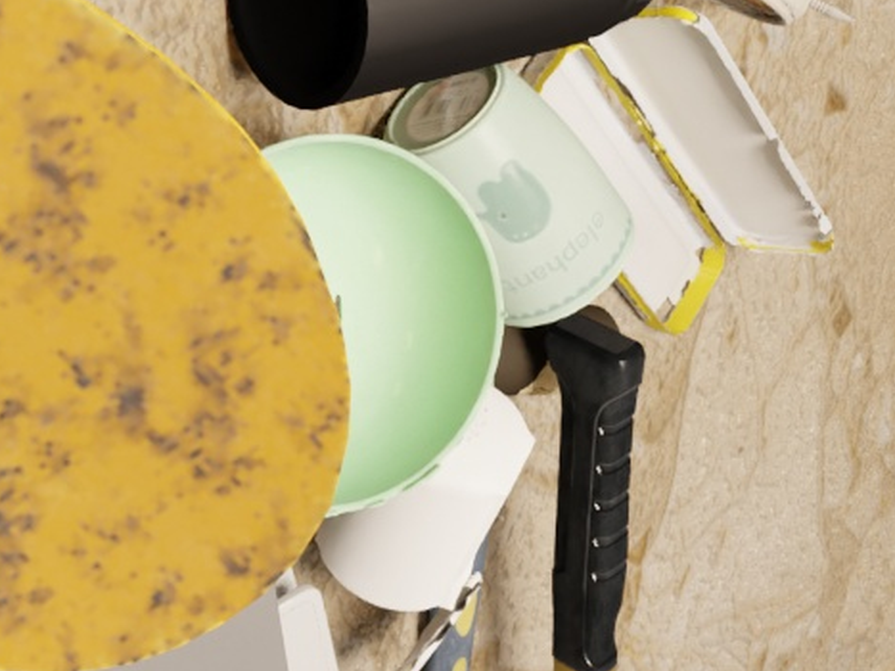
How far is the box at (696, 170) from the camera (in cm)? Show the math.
Edges: (538, 59), (686, 330)
True span: about 15.6 cm
Span in pixels = sqrt((686 - 538)^2 + (330 - 59)^2) = 309 px
Focal length: about 1760 px
Distance = focal length * true span / span in pixels = 1760 * 15.6 / 309 = 88.9 cm
